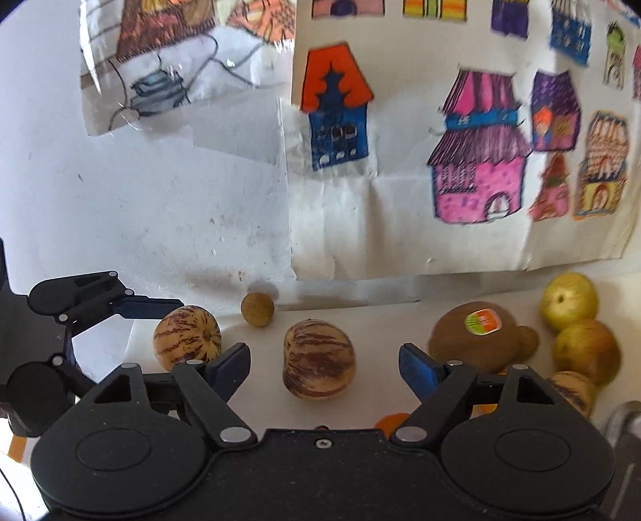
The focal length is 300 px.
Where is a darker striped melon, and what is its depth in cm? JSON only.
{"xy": [319, 364], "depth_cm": 16.4}
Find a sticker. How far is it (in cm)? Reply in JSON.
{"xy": [483, 322], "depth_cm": 16.2}
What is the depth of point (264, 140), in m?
0.174
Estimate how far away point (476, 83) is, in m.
0.140
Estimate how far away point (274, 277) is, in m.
0.239
